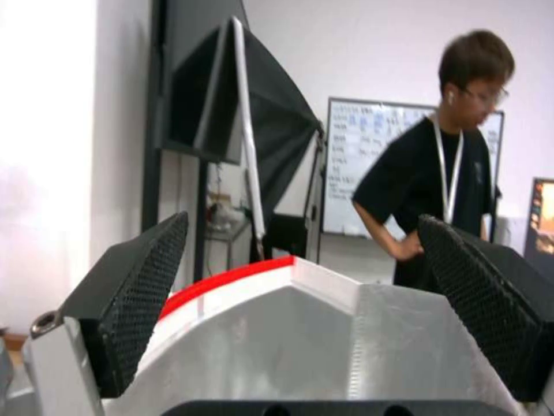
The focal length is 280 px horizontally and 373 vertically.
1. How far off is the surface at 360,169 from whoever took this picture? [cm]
235
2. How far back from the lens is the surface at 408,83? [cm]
240
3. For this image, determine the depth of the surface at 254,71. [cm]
118
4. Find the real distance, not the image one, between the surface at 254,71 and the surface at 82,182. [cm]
74
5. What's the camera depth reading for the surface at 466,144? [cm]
106
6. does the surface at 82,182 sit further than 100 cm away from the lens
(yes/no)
no
